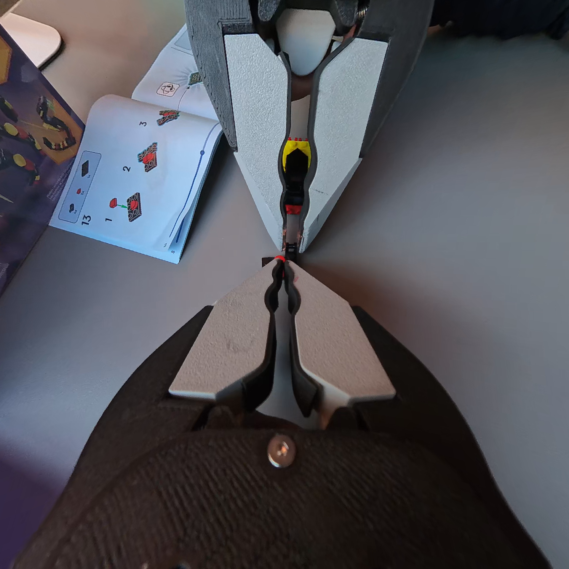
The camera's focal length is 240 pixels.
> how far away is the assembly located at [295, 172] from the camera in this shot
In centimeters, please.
17.3 cm
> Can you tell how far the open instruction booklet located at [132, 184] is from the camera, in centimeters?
17.0 cm
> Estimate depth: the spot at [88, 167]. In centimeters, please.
17.5 cm
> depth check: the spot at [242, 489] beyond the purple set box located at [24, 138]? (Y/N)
N
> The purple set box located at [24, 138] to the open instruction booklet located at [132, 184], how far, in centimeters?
6.0 cm
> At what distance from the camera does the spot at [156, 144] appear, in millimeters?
171 mm
